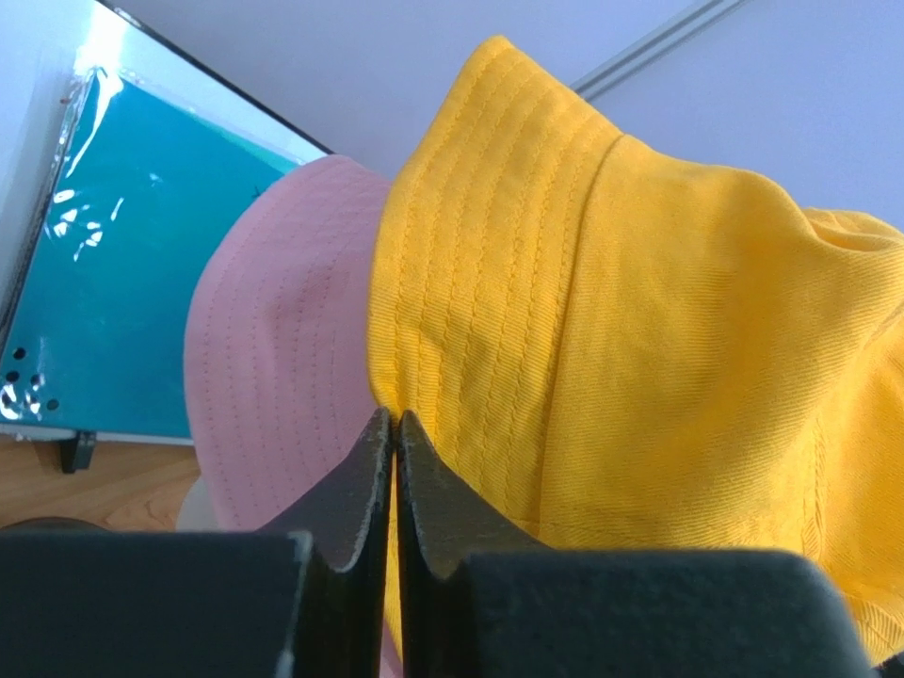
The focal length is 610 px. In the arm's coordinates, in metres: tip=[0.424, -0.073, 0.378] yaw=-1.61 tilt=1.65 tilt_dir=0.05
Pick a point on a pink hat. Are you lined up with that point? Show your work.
Pink hat: at (282, 403)
Going straight down, the gripper lands: left of the picture
Offset right in the picture ≈ -0.005 m (measured parallel to the ground, though from here the point appears right of the landing spot)
Offset up in the picture ≈ 0.025 m
Picture right, in the arm's axes = (cos(yaw), sin(yaw)) = (cos(-1.61), sin(-1.61)) = (-0.039, -0.999)
Picture up, in the arm's axes = (-sin(yaw), cos(yaw)) = (0.999, -0.039)
Move = offset right * picture right + offset up * picture up = -0.005 * (-0.039, -0.999) + 0.025 * (0.999, -0.039) = (0.025, 0.004) m
Goal = tip + move = (0.424, -0.073) + (0.025, 0.004) = (0.449, -0.069) m
Length of the move = sqrt(0.025^2 + 0.004^2) = 0.025 m
Lined up (within 0.02 m)? 0.025 >= 0.02, so no
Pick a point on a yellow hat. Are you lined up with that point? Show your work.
Yellow hat: at (658, 349)
Going straight down, the gripper lands: left of the picture
Offset right in the picture ≈ 0.040 m
Offset up in the picture ≈ 0.020 m
Picture right, in the arm's axes = (cos(yaw), sin(yaw)) = (cos(-1.61), sin(-1.61)) = (-0.039, -0.999)
Picture up, in the arm's axes = (-sin(yaw), cos(yaw)) = (0.999, -0.039)
Move = offset right * picture right + offset up * picture up = 0.040 * (-0.039, -0.999) + 0.020 * (0.999, -0.039) = (0.018, -0.041) m
Goal = tip + move = (0.424, -0.073) + (0.018, -0.041) = (0.442, -0.114) m
Length of the move = sqrt(0.018^2 + (-0.041)^2) = 0.045 m
Lined up (within 0.02 m)? 0.045 >= 0.02, so no
